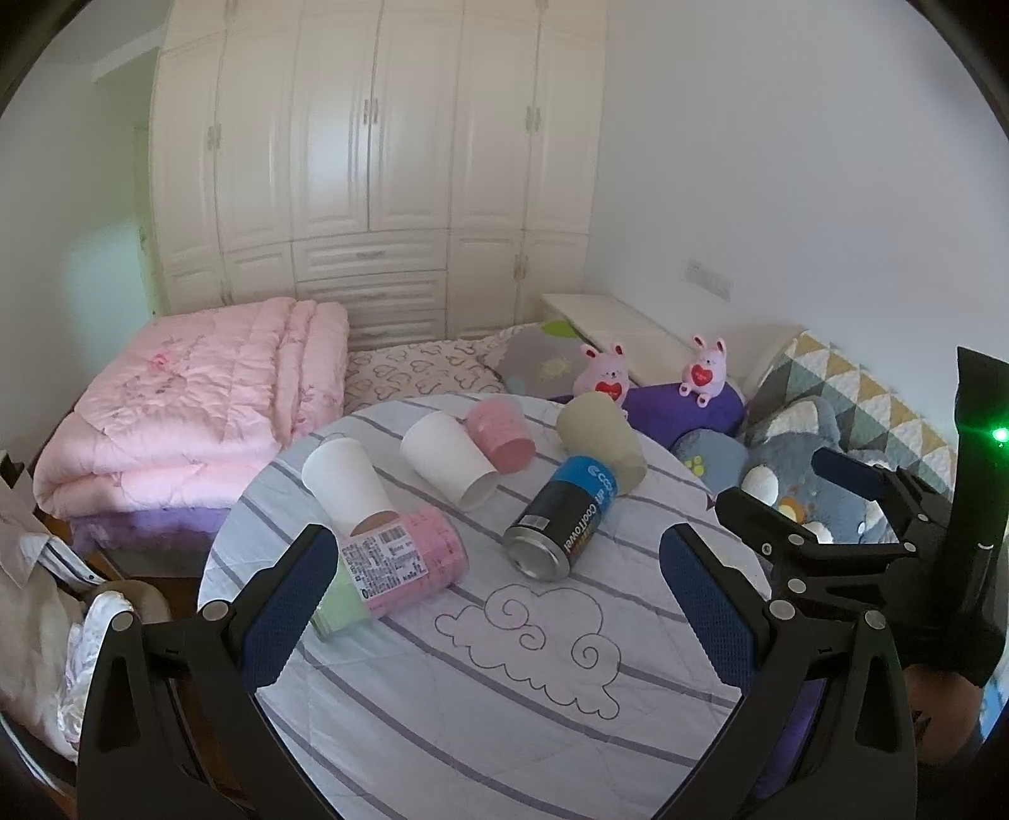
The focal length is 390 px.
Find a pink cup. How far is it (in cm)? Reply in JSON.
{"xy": [502, 434], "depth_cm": 40.2}
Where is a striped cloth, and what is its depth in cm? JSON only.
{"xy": [505, 694], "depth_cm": 22.6}
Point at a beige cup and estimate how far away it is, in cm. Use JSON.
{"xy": [603, 441], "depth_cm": 38.7}
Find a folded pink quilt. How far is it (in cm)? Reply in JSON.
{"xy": [183, 403], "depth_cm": 72.2}
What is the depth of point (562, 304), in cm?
166.8
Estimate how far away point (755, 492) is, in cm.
67.2
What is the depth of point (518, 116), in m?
1.52
